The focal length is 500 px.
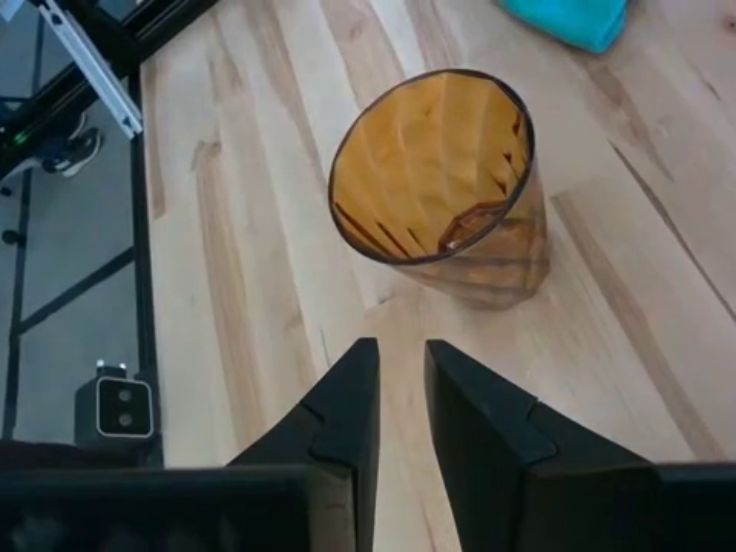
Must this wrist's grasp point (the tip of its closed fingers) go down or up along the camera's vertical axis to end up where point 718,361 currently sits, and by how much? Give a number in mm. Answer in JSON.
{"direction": "down", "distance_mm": 21}

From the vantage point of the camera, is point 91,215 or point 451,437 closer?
point 451,437

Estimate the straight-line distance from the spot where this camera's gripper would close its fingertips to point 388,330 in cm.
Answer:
20.7

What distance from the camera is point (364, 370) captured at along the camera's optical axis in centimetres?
8.7

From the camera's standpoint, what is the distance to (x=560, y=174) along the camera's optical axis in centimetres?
29.5

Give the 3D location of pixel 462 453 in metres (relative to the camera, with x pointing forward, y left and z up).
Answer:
(0.085, -0.016, -0.030)

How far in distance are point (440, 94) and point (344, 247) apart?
0.498 feet

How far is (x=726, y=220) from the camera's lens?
24.6cm

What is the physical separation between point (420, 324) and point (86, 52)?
47.7 cm

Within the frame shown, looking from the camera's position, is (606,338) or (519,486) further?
(606,338)

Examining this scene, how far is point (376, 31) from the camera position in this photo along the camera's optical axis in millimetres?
411

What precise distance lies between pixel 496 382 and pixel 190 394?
338 mm

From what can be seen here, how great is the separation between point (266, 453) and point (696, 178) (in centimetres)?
28.0

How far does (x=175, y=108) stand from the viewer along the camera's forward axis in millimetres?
518

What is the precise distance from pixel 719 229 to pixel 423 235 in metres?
0.149

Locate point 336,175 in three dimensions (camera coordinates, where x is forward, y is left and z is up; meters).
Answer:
(0.222, 0.014, 0.044)

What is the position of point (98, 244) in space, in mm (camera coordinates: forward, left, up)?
(2014, 1089, 127)

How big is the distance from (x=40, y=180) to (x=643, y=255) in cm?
287.0

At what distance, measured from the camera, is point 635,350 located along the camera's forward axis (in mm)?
247

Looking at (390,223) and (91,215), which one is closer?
(390,223)

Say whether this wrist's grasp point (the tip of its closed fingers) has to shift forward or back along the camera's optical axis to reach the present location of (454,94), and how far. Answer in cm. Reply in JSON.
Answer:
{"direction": "forward", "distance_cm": 11.2}

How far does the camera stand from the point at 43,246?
2243 mm

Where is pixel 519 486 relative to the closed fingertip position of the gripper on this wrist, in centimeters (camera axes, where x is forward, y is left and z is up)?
(-4.5, -0.9, -0.9)

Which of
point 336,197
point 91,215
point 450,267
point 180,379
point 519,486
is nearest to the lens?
point 519,486

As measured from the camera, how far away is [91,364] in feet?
5.860

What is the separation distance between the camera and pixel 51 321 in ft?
6.598

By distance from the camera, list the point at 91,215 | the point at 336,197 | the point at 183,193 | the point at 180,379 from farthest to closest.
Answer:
the point at 91,215 → the point at 183,193 → the point at 180,379 → the point at 336,197
